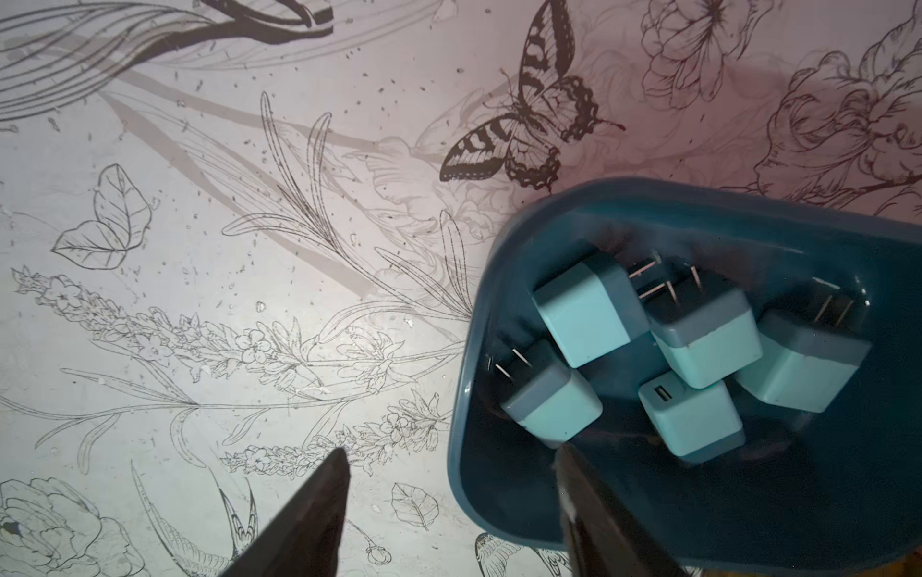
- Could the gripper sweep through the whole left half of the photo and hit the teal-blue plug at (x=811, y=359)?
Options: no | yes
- no
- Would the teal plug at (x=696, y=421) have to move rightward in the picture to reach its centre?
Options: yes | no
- no
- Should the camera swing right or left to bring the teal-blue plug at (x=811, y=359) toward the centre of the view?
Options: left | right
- right
